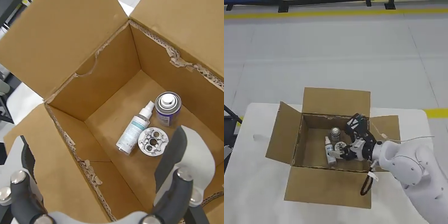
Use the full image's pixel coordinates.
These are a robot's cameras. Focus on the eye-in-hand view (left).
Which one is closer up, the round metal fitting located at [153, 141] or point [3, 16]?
the round metal fitting located at [153, 141]
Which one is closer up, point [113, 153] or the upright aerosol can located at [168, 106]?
the upright aerosol can located at [168, 106]
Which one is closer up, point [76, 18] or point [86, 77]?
point [76, 18]
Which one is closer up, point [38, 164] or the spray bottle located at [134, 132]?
point [38, 164]
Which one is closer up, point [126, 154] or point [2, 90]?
point [126, 154]
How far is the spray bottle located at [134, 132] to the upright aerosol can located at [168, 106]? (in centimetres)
10.0 centimeters
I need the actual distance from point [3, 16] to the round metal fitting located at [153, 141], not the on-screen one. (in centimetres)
64.3 centimeters
